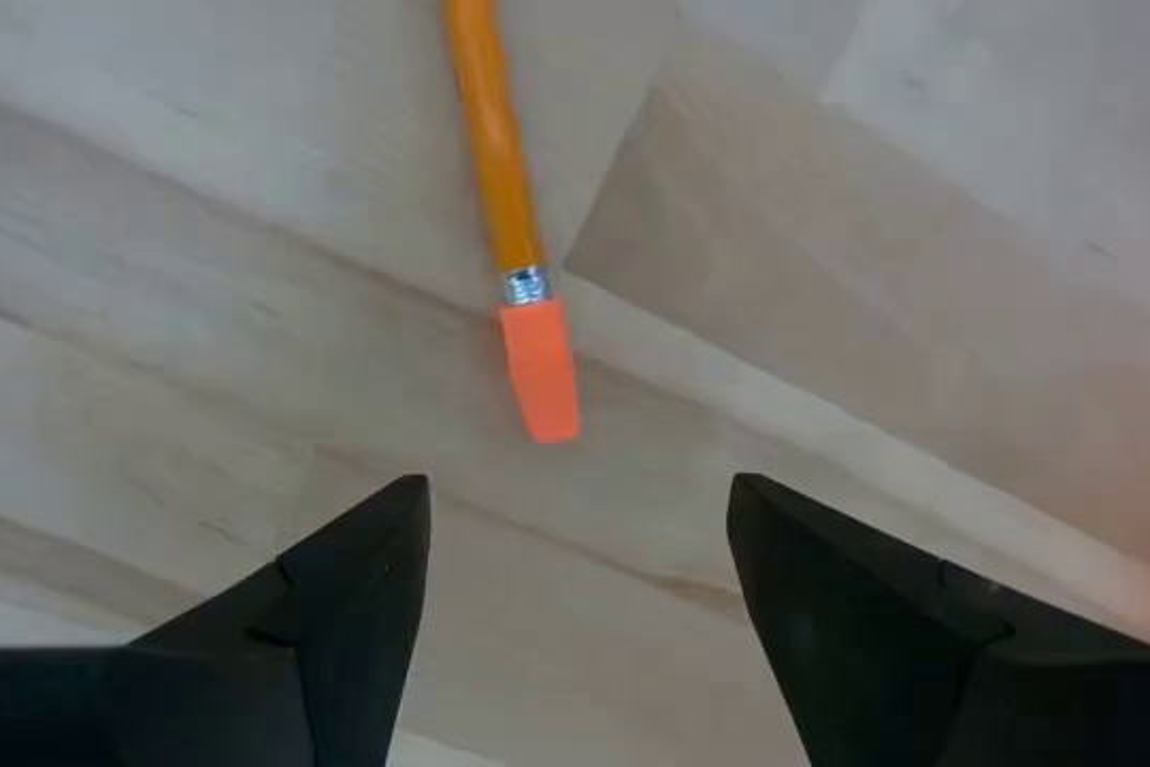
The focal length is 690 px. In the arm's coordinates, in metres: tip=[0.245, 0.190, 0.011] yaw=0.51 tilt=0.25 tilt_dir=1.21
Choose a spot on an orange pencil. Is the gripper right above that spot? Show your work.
Orange pencil: at (531, 316)
Spot straight below the gripper: (543, 471)
Offset right in the picture ~ -0.003 m
Offset up in the picture ~ 0.029 m
Picture right, in the arm's axes = (cos(yaw), sin(yaw)) = (cos(0.51), sin(0.51)) = (0.873, 0.488)
Picture up, in the arm's axes = (-sin(yaw), cos(yaw)) = (-0.488, 0.873)
Move = offset right * picture right + offset up * picture up = -0.003 * (0.873, 0.488) + 0.029 * (-0.488, 0.873) = (-0.017, 0.024) m
Target = tip + move = (0.245, 0.190) + (-0.017, 0.024) = (0.228, 0.214) m
Distance to move = sqrt((-0.017)**2 + 0.024**2) = 0.029 m
Lined up (within 0.02 m)? 0.029 >= 0.02, so no
